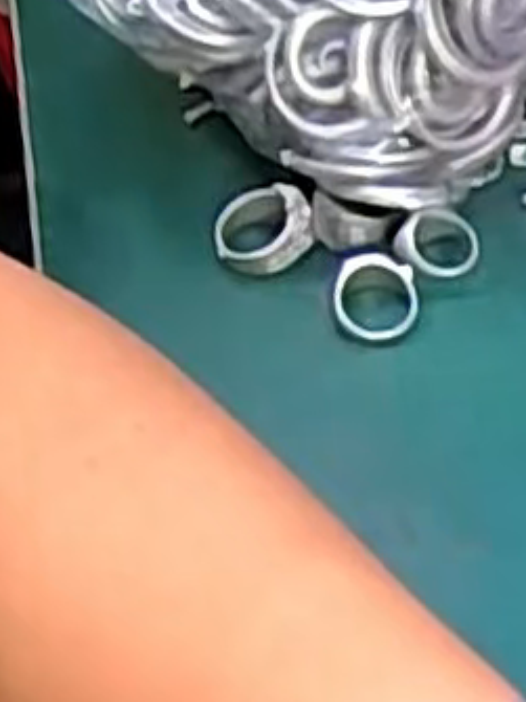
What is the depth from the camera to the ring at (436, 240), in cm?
41.0
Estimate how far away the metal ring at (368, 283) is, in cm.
40.4
